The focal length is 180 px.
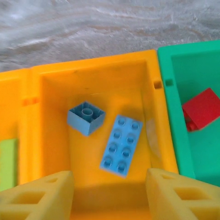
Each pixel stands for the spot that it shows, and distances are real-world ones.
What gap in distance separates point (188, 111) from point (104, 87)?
0.096 meters

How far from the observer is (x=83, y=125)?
0.655 feet

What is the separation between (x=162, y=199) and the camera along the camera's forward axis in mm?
71

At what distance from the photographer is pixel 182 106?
0.631ft

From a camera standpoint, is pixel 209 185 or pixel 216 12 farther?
pixel 216 12

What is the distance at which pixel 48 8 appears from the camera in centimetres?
27.7

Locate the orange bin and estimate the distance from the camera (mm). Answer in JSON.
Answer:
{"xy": [98, 64], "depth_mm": 165}

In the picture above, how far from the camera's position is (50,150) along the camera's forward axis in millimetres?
170

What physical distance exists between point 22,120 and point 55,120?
0.122ft

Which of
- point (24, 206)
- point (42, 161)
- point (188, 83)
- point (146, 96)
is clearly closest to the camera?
point (24, 206)

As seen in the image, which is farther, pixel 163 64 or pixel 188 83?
pixel 188 83

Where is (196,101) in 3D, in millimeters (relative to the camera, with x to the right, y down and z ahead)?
(93, -10, 192)

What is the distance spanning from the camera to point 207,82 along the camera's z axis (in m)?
0.215

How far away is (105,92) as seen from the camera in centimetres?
23.0

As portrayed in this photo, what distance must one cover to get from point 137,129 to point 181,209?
14.7 centimetres

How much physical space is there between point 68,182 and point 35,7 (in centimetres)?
29.3

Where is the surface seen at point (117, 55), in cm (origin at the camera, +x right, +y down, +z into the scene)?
(0.7, -5.0, 16.5)

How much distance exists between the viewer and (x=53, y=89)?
18.8 centimetres
